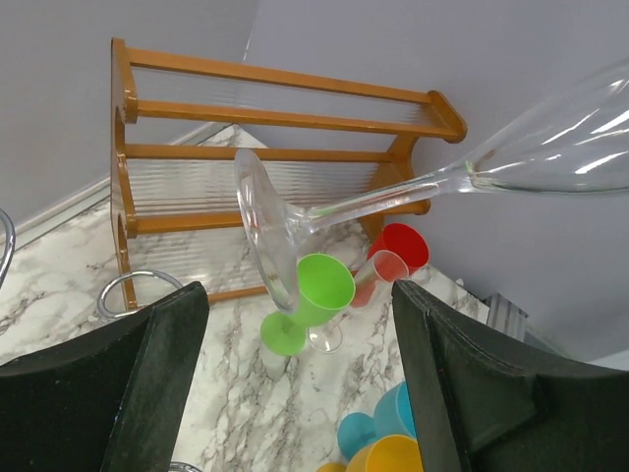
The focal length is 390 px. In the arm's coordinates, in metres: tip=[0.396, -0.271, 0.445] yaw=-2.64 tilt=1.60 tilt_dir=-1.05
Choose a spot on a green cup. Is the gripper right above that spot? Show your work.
Green cup: pixel (326, 282)
Spot straight below the gripper: below the picture
Error right in the picture ≈ 0.141 m
Error up in the picture ≈ 0.235 m
Picture right, in the arm's axes = (cos(yaw), sin(yaw)) = (cos(-2.64), sin(-2.64)) = (-0.877, -0.481)
Picture up, in the arm's axes = (-sin(yaw), cos(yaw)) = (0.481, -0.877)
Move = error right × picture right + error up × picture up = 0.141 × (-0.877, -0.481) + 0.235 × (0.481, -0.877) = (-0.011, -0.274) m
New position = tip + move = (0.396, -0.271) + (-0.011, -0.274) = (0.385, -0.545) m
Distance to move = √((-0.011)² + (-0.274)²) = 0.274 m
Lined up (within 0.02 m)? 0.274 ≥ 0.02, so no
